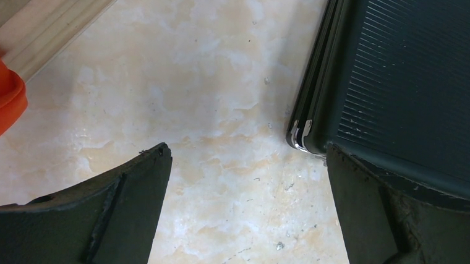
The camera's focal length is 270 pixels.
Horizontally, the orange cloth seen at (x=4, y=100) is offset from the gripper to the left.
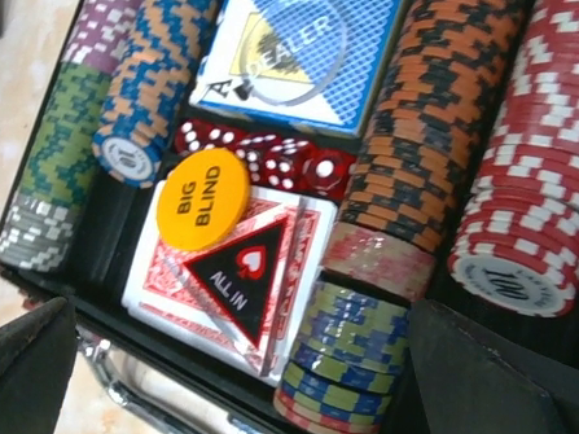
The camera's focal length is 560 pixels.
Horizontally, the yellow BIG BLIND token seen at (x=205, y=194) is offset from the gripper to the left.
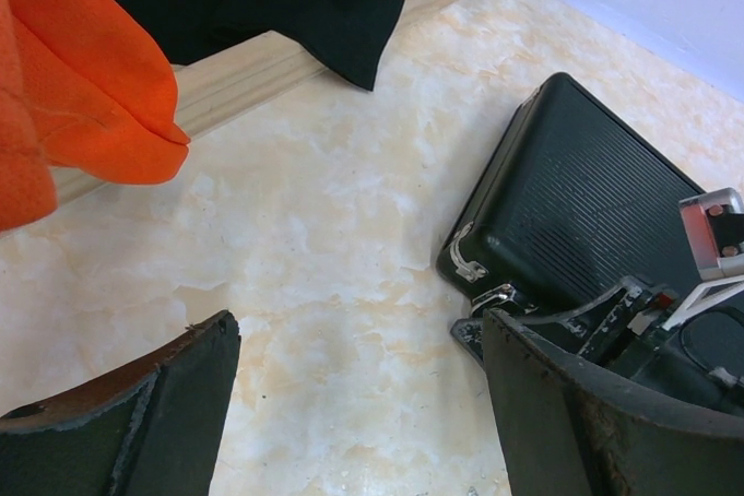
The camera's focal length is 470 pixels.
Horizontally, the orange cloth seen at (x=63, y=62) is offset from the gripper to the left.
